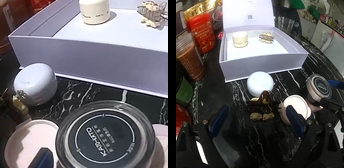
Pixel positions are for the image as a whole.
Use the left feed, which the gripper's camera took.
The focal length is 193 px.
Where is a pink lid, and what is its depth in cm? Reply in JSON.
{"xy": [28, 148], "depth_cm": 15.8}
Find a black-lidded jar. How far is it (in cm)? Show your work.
Location: (105, 141)
Edge pixels: (55, 142), (153, 153)
Apparent size = √((153 − 55)² + (153 − 142)²) = 99 px
Physical size ≈ 6.4 cm
Depth = focal length × physical size / apparent size = 193 × 6.4 / 99 = 12.5 cm
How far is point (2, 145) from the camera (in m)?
0.183
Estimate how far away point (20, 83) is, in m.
0.194
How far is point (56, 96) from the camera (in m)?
0.225
